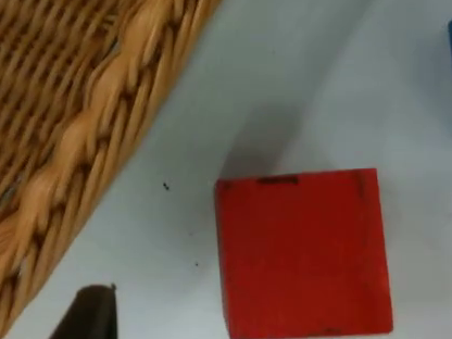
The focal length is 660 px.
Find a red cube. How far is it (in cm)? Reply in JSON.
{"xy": [303, 253], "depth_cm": 19.8}
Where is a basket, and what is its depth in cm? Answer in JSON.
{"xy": [114, 101], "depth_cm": 19.2}
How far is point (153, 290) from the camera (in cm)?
24.9
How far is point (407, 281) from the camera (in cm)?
24.1
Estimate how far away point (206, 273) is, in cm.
24.8
